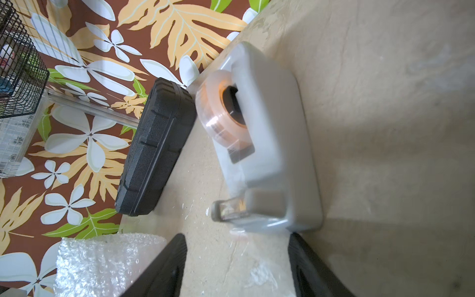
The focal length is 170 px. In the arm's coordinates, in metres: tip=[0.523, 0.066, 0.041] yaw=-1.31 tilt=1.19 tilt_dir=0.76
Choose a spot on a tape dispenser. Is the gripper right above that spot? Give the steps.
Tape dispenser: pixel (270, 143)
Spot straight below the gripper: (271, 243)
Gap right in the picture ≈ 0.033 m
Gap up in the picture ≈ 0.044 m
Picture right, in the arm's axes = (cos(yaw), sin(yaw)) = (cos(-1.31), sin(-1.31)) = (0.258, -0.966)
Picture up, in the arm's axes = (-sin(yaw), cos(yaw)) = (0.966, 0.258)
Move = gap right · picture right + gap up · picture up = 0.033 · (0.258, -0.966) + 0.044 · (0.966, 0.258) = (0.051, -0.021) m
New position = tip + move = (0.523, 0.066) + (0.051, -0.021) = (0.574, 0.045) m
Distance to move = √(0.051² + (-0.021)²) = 0.055 m
Lined up (within 0.02 m)? 0.055 ≥ 0.02, so no
